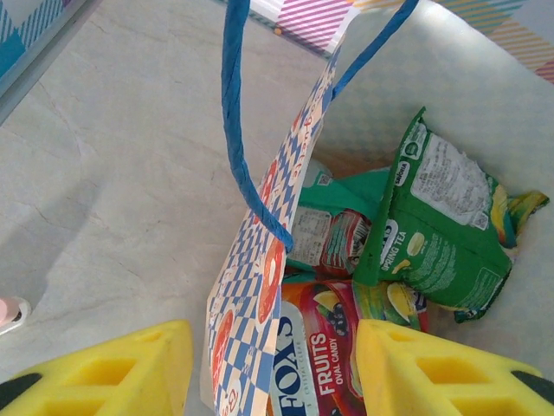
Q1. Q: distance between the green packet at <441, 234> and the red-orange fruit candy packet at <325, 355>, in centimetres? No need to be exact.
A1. Around 13 cm.

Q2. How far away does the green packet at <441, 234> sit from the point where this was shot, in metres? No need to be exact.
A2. Looks like 0.26 m.

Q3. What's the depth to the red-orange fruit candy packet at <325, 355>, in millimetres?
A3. 251 mm.

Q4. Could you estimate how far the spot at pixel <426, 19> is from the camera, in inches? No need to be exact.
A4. Approximately 8 in.

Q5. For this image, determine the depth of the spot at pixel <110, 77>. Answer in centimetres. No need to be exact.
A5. The depth is 41 cm.

